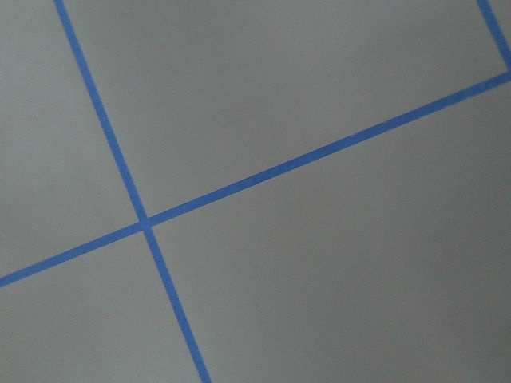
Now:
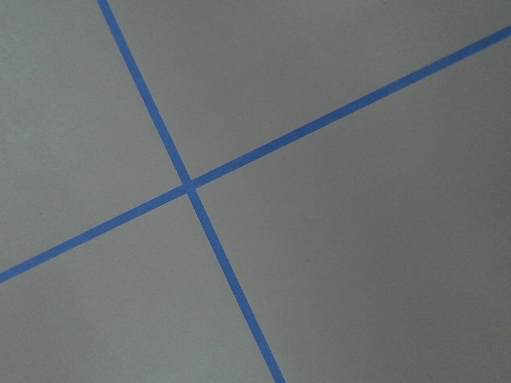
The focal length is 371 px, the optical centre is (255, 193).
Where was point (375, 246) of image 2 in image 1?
[322, 295]
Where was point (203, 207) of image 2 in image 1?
[157, 245]
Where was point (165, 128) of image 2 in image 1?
[126, 166]
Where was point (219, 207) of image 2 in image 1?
[173, 247]
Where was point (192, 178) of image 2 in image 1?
[148, 216]
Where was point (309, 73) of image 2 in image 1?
[268, 122]
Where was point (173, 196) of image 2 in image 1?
[129, 233]
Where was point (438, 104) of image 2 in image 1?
[391, 160]
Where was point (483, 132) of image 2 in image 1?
[433, 191]
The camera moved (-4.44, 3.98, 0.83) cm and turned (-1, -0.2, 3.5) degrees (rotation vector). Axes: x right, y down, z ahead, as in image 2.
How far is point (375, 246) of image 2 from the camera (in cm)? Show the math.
Same point in image 1: (322, 295)
Lens distortion: small
Without the rotation = (322, 295) rotated by (1, 0.2, -3.5) degrees = (329, 284)
Disparity in x = 329 - 375 = -46 px
Pixels from centre = 329 - 255 = 74 px
Depth = (focal length * move right - pixels from centre * move ahead) / disparity = (371 * (-4.44) - 74 * 0.83) / (-46) = (-1647.24 - 61.42) / (-46) = -1708.66 / (-46) = 37.1 cm
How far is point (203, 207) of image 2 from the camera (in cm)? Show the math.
Same point in image 1: (157, 245)
Lens distortion: small
Without the rotation = (157, 245) rotated by (1, 0.2, -3.5) degrees = (162, 244)
Disparity in x = 162 - 203 = -41 px
Pixels from centre = 162 - 255 = -93 px
Depth = (focal length * move right - pixels from centre * move ahead) / disparity = (371 * (-4.44) - (-93) * 0.83) / (-41) = (-1647.24 - (-77.19)) / (-41) = -1570.05 / (-41) = 38.3 cm
